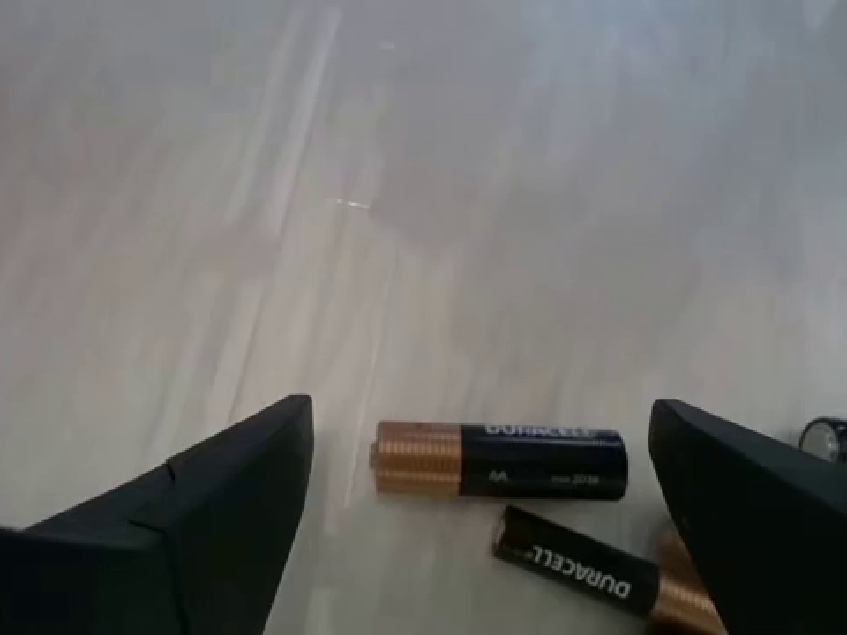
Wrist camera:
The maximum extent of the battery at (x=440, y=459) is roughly 51 millimetres.
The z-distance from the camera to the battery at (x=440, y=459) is 113 millimetres.
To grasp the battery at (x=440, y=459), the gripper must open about 14 millimetres.
